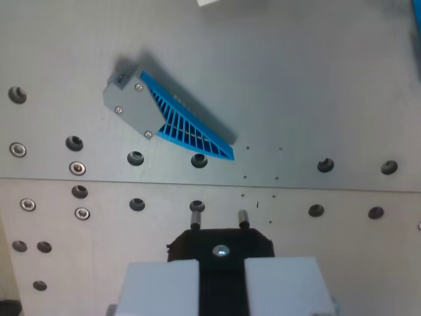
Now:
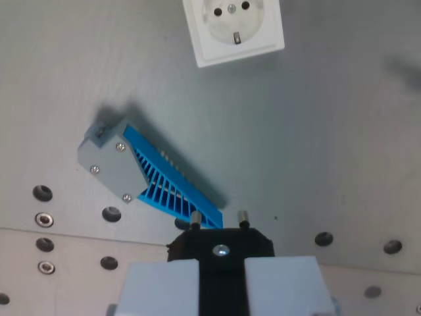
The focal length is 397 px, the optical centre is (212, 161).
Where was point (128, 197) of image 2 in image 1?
[149, 134]
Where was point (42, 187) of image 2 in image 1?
[73, 138]
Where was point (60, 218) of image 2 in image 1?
[92, 165]
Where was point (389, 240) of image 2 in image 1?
[385, 162]
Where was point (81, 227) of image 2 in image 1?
[110, 172]
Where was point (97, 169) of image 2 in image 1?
[121, 109]
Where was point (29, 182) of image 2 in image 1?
[62, 133]
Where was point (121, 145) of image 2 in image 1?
[139, 86]
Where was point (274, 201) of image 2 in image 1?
[278, 133]
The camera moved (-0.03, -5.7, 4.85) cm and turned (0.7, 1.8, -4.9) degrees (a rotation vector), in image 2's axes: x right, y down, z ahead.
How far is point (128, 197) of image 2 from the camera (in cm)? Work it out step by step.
In image 1: (149, 134)
Lens distortion: small
With the camera's turn undone = (149, 134) rotated by (-0.7, -1.8, 4.9) degrees = (139, 133)
Disparity in y = 133 - 197 = -64 px
Pixels from centre = 133 - 161 = -28 px
Depth = (focal length * move down - pixels from centre * move ahead) / disparity = (397 * (-5.7) - (-28) * 4.85) / (-64) = (-2262.9 - (-135.8)) / (-64) = -2127.1 / (-64) = 33.2 cm
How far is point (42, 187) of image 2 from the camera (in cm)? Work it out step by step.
In image 1: (73, 138)
Lens distortion: small
With the camera's turn undone = (73, 138) rotated by (-0.7, -1.8, 4.9) degrees = (61, 130)
Disparity in y = 130 - 187 = -57 px
Pixels from centre = 130 - 161 = -31 px
Depth = (focal length * move down - pixels from centre * move ahead) / disparity = (397 * (-5.7) - (-31) * 4.85) / (-57) = (-2262.9 - (-150.35)) / (-57) = -2112.55 / (-57) = 37.1 cm
